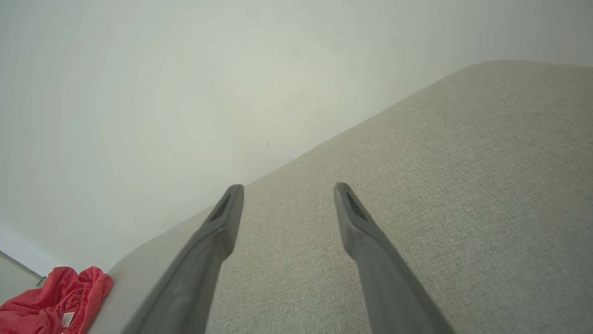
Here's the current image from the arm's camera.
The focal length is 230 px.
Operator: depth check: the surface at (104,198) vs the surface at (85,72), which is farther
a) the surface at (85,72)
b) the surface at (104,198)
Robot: b
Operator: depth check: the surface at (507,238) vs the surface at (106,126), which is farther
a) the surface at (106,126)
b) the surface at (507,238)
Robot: a
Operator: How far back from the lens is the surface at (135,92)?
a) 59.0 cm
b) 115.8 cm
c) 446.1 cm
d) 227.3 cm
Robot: a
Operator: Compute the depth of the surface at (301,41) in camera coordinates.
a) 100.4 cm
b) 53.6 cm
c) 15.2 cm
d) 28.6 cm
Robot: b
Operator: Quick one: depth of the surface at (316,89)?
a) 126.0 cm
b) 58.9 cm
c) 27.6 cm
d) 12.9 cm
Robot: b
